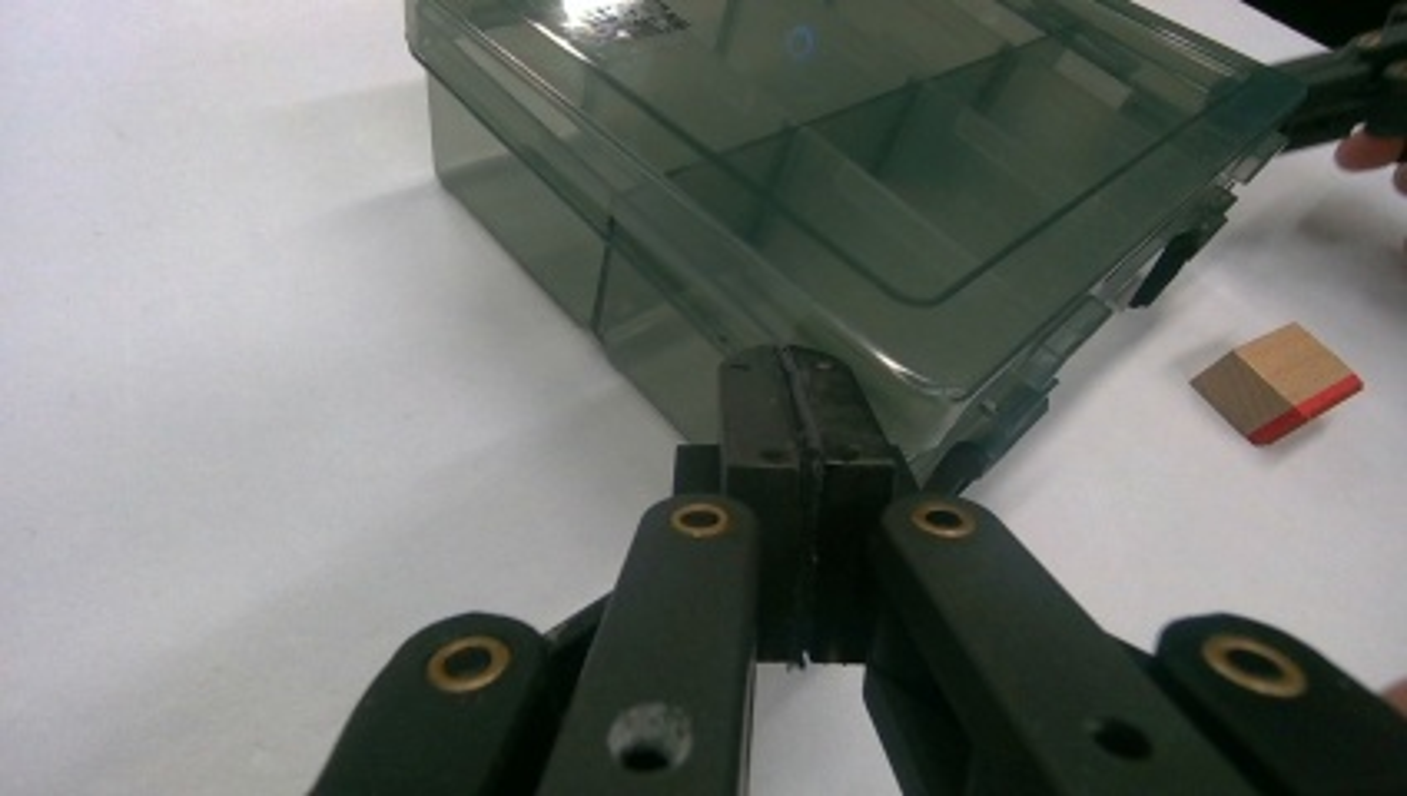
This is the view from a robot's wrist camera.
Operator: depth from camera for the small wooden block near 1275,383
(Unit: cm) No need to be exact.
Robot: Roughly 18cm.
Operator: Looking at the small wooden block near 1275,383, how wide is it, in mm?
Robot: Roughly 24mm.
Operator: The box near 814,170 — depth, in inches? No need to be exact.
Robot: Roughly 6in.
